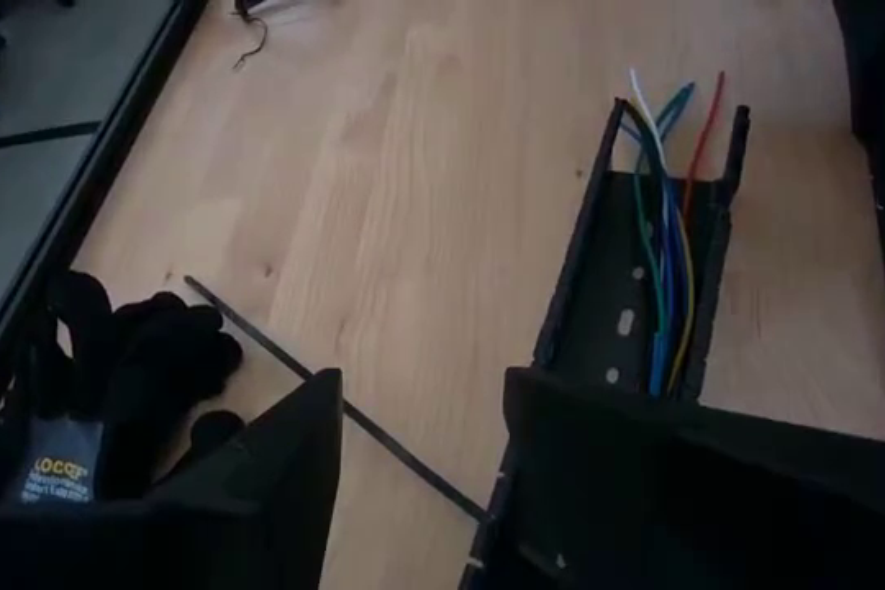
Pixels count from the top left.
- Where's the black slotted duct at (625,295) relative to the claw, left or right?
(A) right
(B) left
- (A)
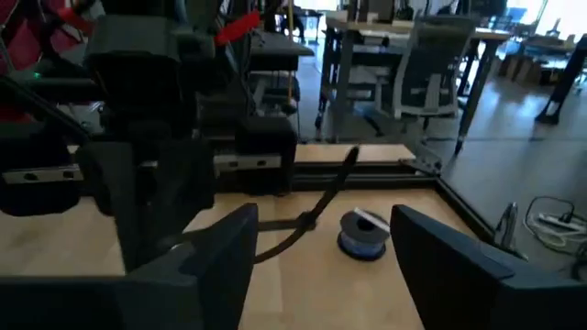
- Where's the small round spool relative to the claw, left or right?
(A) left
(B) right
- (B)
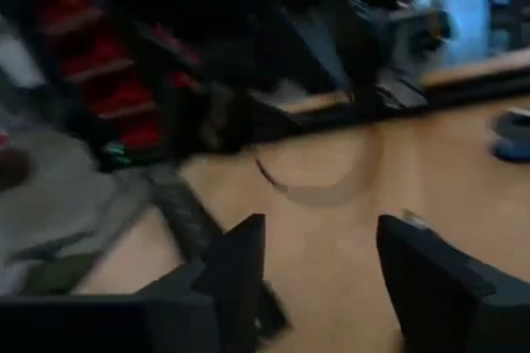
- Where's the small blue spool at (525,131) relative to the claw, left or right?
(A) right
(B) left
- (A)
